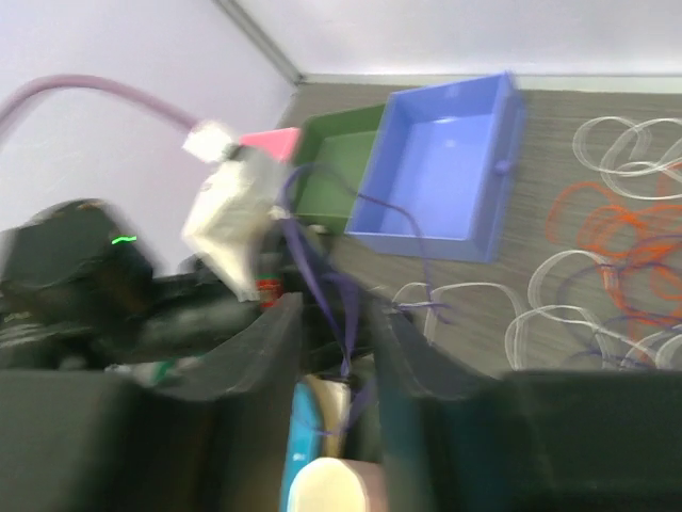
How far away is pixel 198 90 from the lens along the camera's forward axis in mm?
817

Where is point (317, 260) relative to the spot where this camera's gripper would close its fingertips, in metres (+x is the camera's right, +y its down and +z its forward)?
(-0.014, -0.015, 0.120)

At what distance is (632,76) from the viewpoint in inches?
19.19

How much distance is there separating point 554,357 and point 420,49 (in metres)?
0.499

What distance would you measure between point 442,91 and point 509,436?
23.05 inches

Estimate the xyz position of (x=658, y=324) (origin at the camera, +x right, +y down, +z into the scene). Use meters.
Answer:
(0.286, 0.063, 0.374)

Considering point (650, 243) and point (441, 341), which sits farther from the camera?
point (441, 341)

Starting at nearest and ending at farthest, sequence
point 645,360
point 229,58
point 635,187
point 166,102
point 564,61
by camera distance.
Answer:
point 645,360 → point 635,187 → point 564,61 → point 166,102 → point 229,58

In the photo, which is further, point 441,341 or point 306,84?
point 306,84

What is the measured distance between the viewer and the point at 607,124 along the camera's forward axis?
0.472m

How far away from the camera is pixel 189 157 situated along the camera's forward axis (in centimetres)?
84.4

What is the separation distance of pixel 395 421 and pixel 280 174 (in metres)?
0.172

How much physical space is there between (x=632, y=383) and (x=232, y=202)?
0.637ft

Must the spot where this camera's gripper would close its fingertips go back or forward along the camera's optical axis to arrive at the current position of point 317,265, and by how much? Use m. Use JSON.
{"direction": "forward", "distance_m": 0.117}

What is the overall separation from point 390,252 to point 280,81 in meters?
0.571

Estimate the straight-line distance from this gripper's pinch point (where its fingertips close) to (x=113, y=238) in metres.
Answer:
0.132

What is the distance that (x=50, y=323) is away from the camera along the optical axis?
0.236 m

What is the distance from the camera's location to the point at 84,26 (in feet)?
2.185

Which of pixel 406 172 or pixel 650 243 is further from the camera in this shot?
pixel 406 172

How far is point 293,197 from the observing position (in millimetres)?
720

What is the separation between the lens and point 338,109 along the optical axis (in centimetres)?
78.8

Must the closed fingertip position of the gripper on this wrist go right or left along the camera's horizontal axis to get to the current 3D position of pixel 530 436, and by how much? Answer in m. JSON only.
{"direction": "right", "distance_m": 0.017}

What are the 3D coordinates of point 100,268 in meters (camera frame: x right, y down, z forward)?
(-0.121, 0.006, 0.207)

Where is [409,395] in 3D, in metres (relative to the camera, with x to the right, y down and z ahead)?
(0.010, 0.022, 0.065)

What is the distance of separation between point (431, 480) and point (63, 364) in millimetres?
263

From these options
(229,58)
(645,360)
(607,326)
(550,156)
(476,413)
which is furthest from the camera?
(229,58)

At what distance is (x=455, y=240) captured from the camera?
1.475 feet
